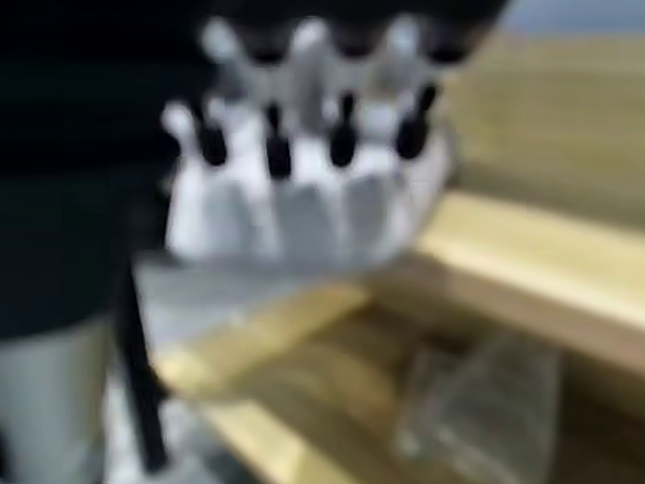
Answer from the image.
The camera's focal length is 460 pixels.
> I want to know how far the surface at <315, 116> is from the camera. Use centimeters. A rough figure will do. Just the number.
21
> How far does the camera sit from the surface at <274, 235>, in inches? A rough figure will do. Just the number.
8
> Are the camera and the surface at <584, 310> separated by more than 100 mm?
Yes
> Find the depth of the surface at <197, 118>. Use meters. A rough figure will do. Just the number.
0.16
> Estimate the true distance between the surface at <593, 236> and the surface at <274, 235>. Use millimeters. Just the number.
132
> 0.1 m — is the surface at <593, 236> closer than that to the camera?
No
